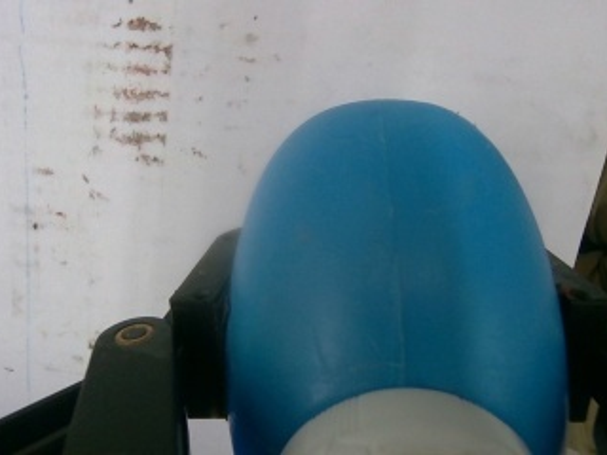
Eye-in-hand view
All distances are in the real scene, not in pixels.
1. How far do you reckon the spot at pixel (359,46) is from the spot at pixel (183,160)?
11.1 centimetres
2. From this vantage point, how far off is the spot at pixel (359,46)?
It's 20.6 centimetres away.
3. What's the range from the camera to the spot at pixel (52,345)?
26.1 centimetres, roughly.
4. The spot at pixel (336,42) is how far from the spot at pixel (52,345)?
They're about 24.5 centimetres apart.
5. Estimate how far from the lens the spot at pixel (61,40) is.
That's 22.2 centimetres.
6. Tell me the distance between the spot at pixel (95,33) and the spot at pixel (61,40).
They're about 1.9 centimetres apart.
